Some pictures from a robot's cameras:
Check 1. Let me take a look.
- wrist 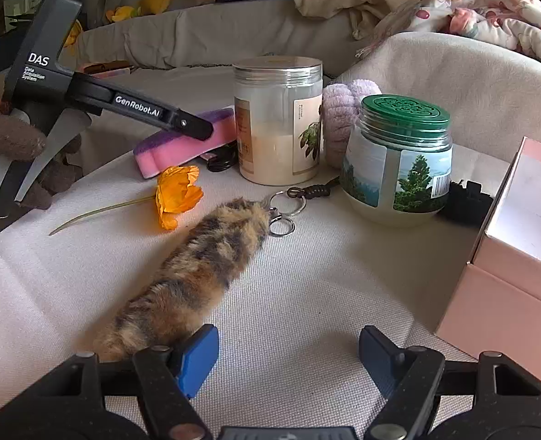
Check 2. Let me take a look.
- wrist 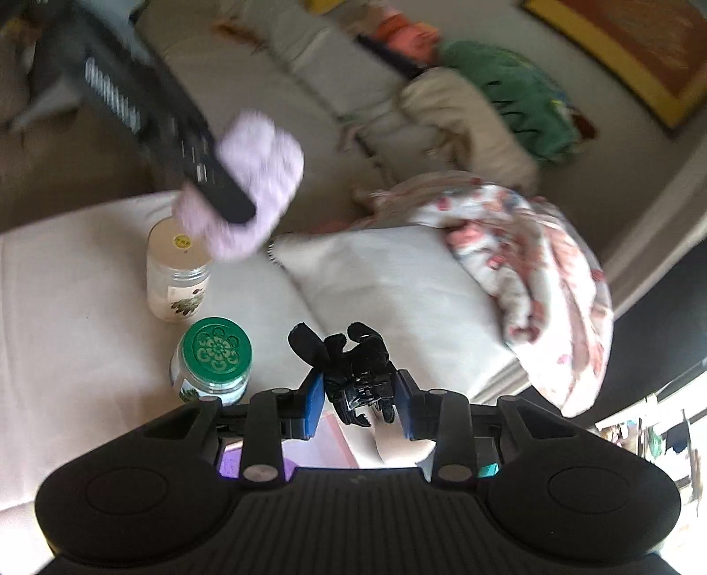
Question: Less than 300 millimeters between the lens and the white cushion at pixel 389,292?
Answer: No

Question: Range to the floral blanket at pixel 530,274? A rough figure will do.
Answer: ~431 millimeters

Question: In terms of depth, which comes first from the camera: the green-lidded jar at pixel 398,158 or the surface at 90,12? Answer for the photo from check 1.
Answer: The green-lidded jar at pixel 398,158

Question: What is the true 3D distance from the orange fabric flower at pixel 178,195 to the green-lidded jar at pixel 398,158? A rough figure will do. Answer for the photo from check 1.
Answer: ~158 millimeters

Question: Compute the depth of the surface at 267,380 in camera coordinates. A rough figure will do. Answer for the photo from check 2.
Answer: ~380 millimeters

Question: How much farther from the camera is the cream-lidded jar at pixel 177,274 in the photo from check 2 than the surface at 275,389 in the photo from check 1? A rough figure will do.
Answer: 146 millimeters

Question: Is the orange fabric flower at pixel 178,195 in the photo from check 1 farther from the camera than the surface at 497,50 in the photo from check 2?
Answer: No

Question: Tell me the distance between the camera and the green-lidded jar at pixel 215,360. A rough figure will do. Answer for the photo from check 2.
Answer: ~279 millimeters

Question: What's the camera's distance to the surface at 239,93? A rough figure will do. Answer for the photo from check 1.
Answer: ~266 millimeters

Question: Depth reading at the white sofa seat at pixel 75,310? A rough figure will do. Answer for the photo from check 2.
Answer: ~283 millimeters

